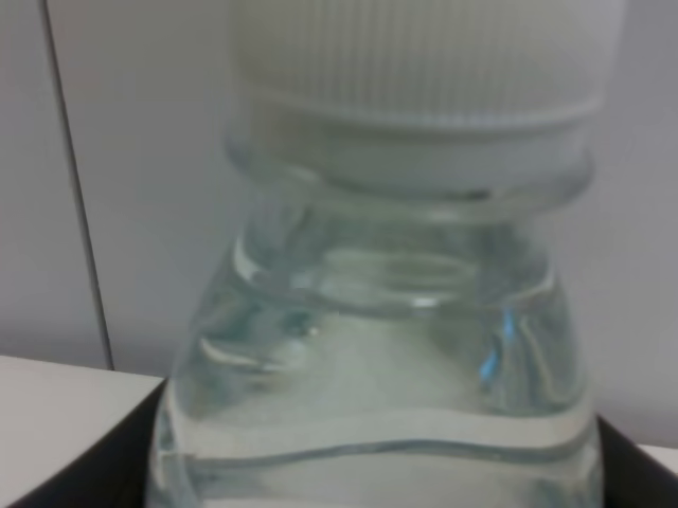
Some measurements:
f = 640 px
Determine whether point (x=48, y=51) is located at a distance greater than 0.11 metres from the camera. Return JSON. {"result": true}
what depth is point (x=182, y=315) at
(Unit: meters) Return JSON. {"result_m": 0.268}
Is point (x=505, y=183) less than 0.4 metres out from the lens? Return JSON. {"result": true}
Estimate how far from the lens point (x=583, y=54) is. (Unit: meters) Return JSON. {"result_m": 0.198}
what is distance of point (x=141, y=100) to the camera
(Unit: meters) Return JSON. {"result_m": 0.224}
For this image, determine the depth of point (x=72, y=54). (Unit: meters) Return JSON. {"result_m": 0.220}
Where along the depth axis is point (x=635, y=206), counting from the camera? (Unit: meters) Return JSON. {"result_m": 0.219}
